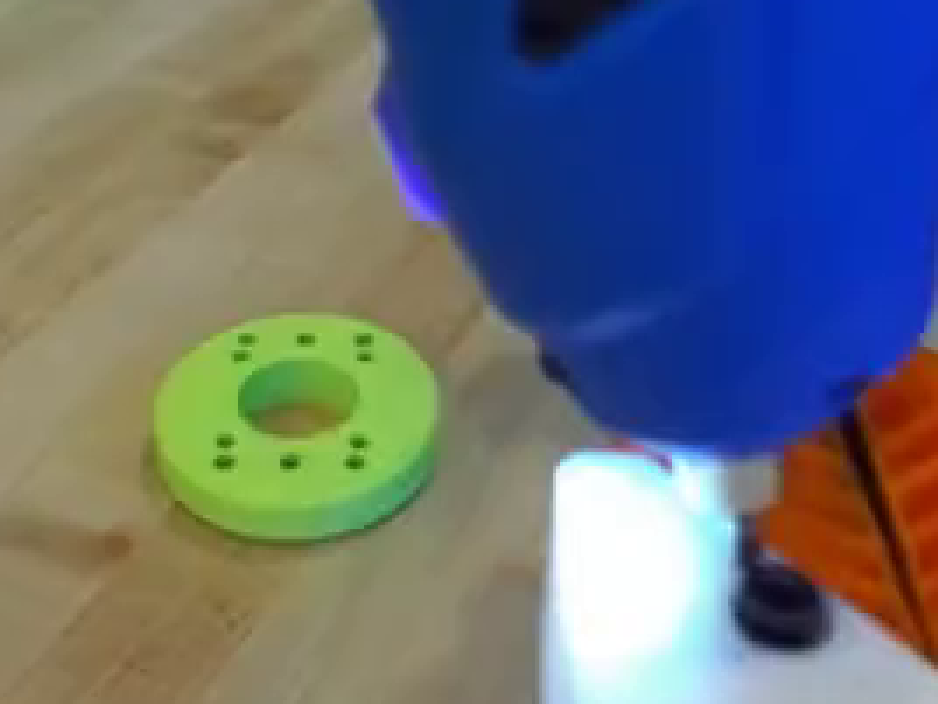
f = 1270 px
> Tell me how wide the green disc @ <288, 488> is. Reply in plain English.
To grasp the green disc @ <288, 488>, the gripper must open about 8.5 centimeters.
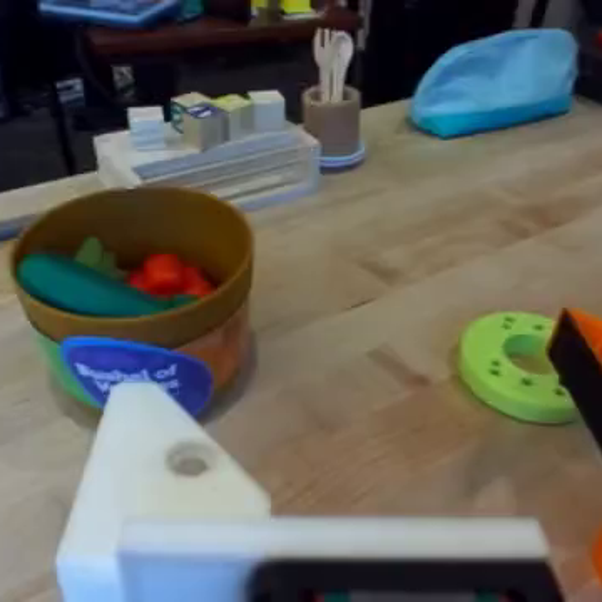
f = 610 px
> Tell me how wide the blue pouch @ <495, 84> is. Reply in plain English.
To grasp the blue pouch @ <495, 84>, the gripper must open about 10.1 centimeters.
